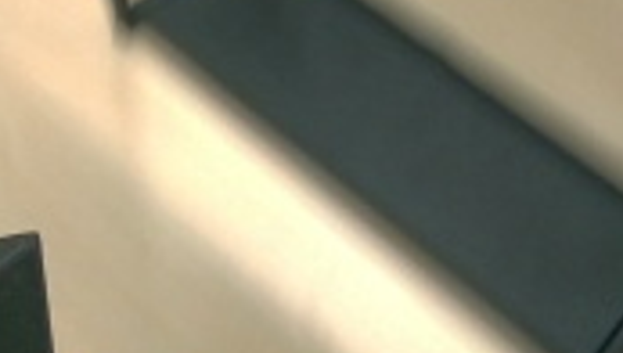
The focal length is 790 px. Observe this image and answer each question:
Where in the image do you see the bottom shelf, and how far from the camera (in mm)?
[423, 160], 409 mm

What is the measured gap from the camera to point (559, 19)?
1.543ft

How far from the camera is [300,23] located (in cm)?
45.7

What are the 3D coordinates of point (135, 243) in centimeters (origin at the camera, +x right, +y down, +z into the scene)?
(-8.4, 3.2, 38.2)

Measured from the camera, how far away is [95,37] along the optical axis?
451mm

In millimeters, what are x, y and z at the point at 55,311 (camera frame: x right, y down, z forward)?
(-116, 62, 363)

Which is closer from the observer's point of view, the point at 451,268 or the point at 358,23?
the point at 451,268

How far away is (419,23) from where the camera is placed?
18.30 inches

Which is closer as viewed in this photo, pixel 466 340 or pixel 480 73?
pixel 466 340

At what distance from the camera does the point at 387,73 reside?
43.9 centimetres

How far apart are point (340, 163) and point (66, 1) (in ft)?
0.630

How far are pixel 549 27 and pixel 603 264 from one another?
0.525 feet

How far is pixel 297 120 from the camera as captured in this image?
419 mm

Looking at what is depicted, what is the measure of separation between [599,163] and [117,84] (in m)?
0.264

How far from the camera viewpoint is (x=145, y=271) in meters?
0.375

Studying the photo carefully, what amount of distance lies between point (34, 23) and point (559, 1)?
311mm

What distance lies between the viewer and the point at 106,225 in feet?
1.271
